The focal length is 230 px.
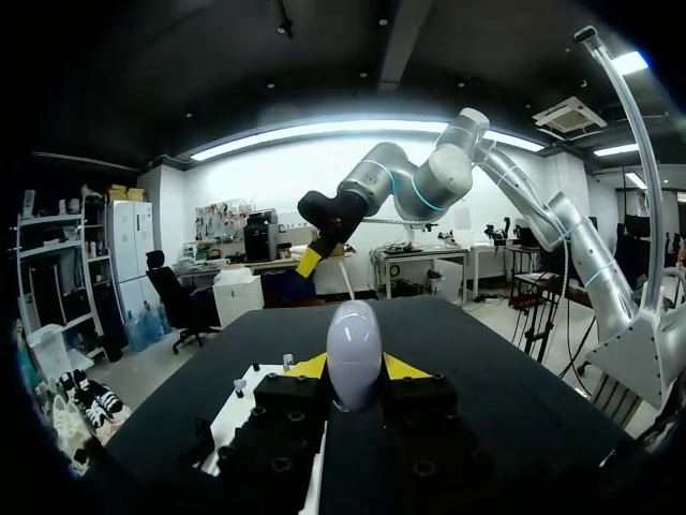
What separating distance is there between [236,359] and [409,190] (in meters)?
0.499

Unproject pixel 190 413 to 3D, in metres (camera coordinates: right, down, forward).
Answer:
(-0.259, 0.220, 0.221)

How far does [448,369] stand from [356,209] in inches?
12.64

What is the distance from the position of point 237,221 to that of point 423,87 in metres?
3.440

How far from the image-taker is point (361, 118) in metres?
2.442

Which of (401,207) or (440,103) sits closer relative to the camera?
(401,207)

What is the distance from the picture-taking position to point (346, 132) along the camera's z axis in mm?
2917

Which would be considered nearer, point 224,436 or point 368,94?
point 224,436

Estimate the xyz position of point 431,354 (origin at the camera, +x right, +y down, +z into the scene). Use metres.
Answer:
(0.137, 0.159, 0.393)

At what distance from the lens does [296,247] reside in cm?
270.7

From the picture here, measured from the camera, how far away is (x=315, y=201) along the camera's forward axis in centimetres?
37.3

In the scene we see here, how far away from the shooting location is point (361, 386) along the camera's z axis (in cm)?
8.9

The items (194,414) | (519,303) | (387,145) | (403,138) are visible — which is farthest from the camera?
(403,138)

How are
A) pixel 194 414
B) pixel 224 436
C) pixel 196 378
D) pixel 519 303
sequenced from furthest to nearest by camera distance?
pixel 519 303, pixel 196 378, pixel 194 414, pixel 224 436

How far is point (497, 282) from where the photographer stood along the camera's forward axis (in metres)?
3.248

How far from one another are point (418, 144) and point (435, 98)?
32.23 inches

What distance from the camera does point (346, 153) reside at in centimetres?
297.8

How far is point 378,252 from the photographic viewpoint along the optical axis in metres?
2.582

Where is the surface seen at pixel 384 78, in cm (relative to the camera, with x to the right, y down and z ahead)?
(31.7, -237.7, 205.0)

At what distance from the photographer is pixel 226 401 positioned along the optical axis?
10.18 inches

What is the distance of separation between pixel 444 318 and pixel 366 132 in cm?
323.8

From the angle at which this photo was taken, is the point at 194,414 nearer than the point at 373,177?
Yes

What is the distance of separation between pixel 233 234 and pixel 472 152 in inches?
134.89
